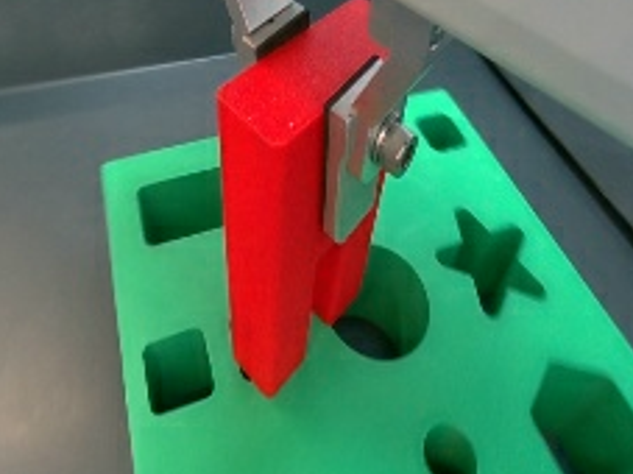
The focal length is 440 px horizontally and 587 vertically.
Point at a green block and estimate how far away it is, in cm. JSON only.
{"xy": [492, 469], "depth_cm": 17.3}
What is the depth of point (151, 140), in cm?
32.9
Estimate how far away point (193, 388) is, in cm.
22.0
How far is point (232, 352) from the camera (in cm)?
18.9
